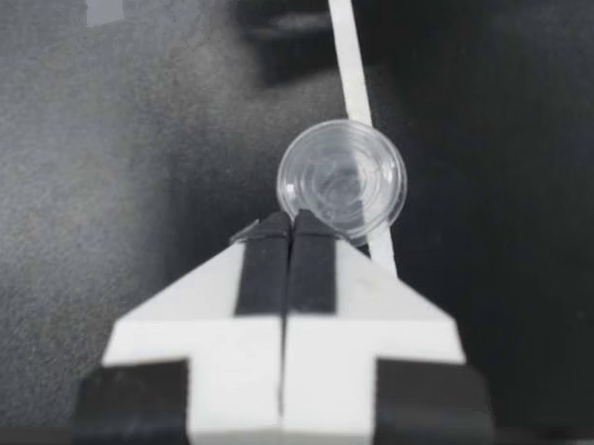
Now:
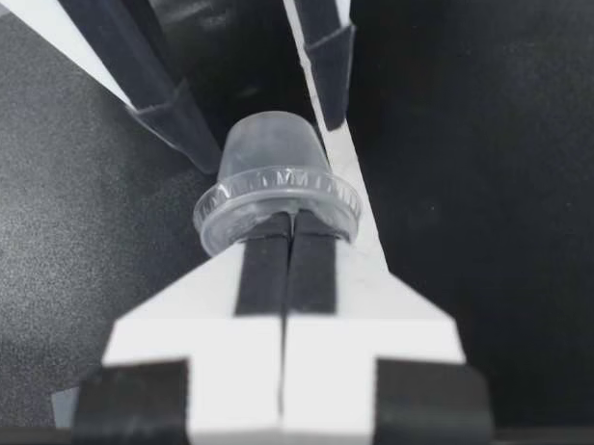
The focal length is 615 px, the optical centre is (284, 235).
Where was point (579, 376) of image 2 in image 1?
[527, 375]
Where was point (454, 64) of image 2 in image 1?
[466, 129]
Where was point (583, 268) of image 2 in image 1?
[541, 298]
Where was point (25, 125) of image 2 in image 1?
[107, 124]
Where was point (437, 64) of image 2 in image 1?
[452, 127]
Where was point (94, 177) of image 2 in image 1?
[165, 176]
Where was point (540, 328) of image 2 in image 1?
[504, 338]
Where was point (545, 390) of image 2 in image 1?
[502, 383]
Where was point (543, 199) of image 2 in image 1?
[519, 243]
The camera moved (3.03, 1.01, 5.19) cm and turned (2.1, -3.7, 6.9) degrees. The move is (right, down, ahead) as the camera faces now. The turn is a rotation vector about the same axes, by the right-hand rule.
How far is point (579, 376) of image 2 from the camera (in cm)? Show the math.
In image 1: (527, 375)
Lens distortion: small
Corrected for the turn = (527, 375) rotated by (-2.1, 3.7, -6.9) degrees = (594, 369)
Shift in x = 594 - 579 = 15 px
Pixels from centre = 594 - 284 = 310 px
Depth = (focal length * move right - pixels from centre * move ahead) / shift = (615 * 3.03 - 310 * 5.19) / 15 = (1863.45 - 1608.9) / 15 = 254.55 / 15 = 17.0 cm
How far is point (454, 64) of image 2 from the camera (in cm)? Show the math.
In image 1: (466, 129)
Lens distortion: small
Corrected for the turn = (466, 129) rotated by (-2.1, 3.7, -6.9) degrees = (496, 126)
Shift in y = 126 - 64 = 62 px
Pixels from centre = 126 - 235 = -109 px
Depth = (focal length * move down - pixels from centre * move ahead) / shift = (615 * 1.01 - (-109) * 5.19) / 62 = (621.15 - (-565.71)) / 62 = 1186.86 / 62 = 19.1 cm
